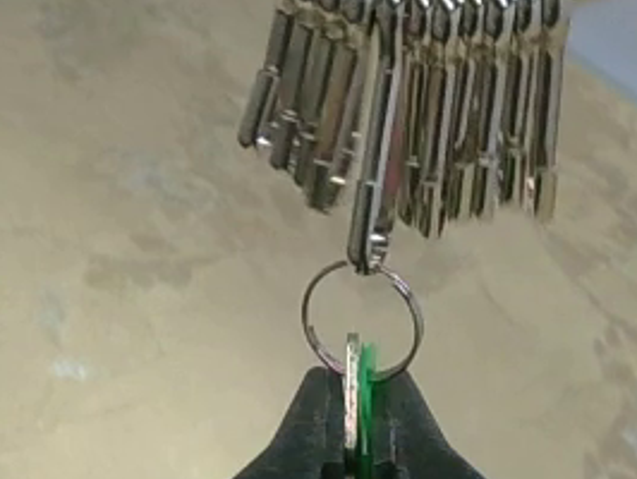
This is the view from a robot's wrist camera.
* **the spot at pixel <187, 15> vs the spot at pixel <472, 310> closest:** the spot at pixel <472, 310>
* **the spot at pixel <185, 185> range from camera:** 0.586 m
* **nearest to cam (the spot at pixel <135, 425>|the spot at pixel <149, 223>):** the spot at pixel <135, 425>
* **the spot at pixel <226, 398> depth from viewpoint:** 0.480 m
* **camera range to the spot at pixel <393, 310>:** 0.533 m
